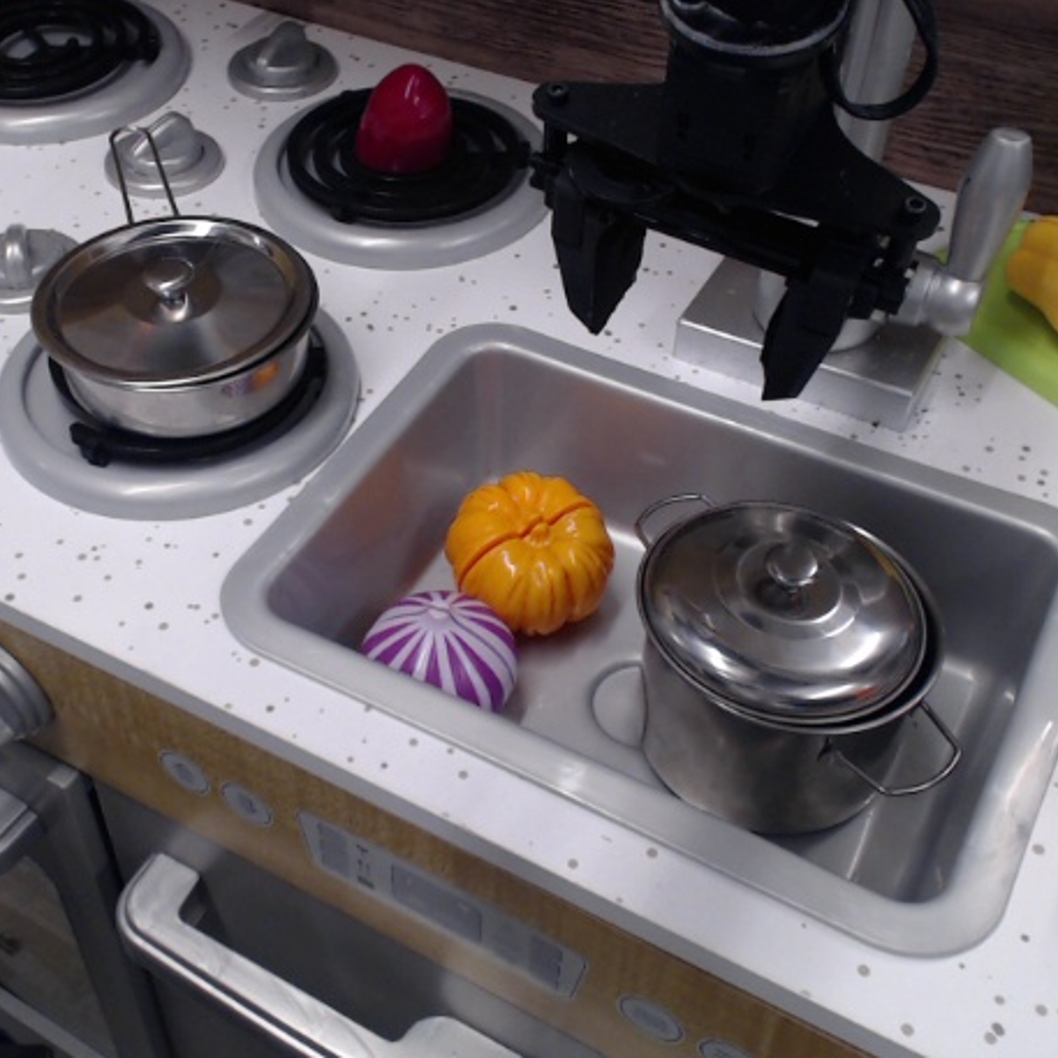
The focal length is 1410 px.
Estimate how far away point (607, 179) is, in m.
0.362
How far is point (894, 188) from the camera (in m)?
0.332
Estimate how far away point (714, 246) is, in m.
0.358
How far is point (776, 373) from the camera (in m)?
0.368
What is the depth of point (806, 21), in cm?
29.7
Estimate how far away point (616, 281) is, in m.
0.394
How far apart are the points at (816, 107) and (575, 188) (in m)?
0.061
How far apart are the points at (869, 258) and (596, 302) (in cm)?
7.5
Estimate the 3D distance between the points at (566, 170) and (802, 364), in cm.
7.8
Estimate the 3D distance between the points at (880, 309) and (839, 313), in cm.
1.2
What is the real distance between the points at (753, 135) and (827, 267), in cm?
4.0
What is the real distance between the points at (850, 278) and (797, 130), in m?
0.037
